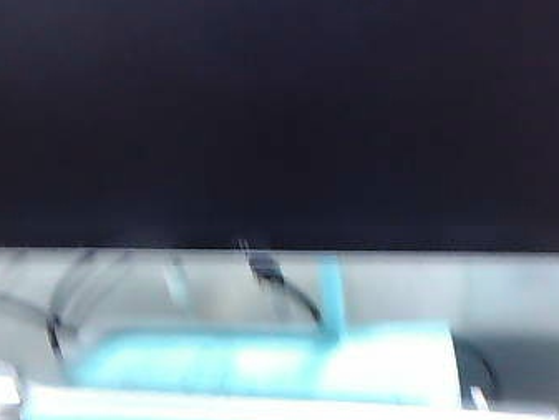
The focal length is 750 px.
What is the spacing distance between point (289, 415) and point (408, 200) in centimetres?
14.3

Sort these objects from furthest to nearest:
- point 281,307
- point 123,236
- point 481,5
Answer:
point 281,307
point 123,236
point 481,5

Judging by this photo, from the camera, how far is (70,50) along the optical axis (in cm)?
46.0

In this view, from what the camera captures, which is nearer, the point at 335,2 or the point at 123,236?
the point at 335,2

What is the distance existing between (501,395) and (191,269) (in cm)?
28.1

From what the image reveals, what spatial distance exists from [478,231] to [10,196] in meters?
0.290

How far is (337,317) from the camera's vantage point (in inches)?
21.00

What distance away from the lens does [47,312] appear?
2.208 feet

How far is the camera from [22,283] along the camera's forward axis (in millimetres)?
677

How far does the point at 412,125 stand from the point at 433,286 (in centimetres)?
22.3

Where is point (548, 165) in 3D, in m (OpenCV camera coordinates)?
(0.151, -0.025, 0.431)

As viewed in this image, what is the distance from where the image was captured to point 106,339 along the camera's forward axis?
556 millimetres

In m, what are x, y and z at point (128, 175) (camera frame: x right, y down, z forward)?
(-0.093, -0.021, 0.467)

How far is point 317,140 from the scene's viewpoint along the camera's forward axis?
1.466 ft

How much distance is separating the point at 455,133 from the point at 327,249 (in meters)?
0.100

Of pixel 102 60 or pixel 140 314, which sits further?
pixel 140 314

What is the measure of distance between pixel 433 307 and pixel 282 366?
0.609ft

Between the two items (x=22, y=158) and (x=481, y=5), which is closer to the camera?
(x=481, y=5)

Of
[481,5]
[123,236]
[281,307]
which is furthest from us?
[281,307]

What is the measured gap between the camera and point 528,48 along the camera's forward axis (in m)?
0.423

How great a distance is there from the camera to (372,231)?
451 millimetres

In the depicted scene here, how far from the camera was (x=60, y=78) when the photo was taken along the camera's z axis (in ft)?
1.520

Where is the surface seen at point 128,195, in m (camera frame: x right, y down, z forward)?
(-0.094, -0.009, 0.469)
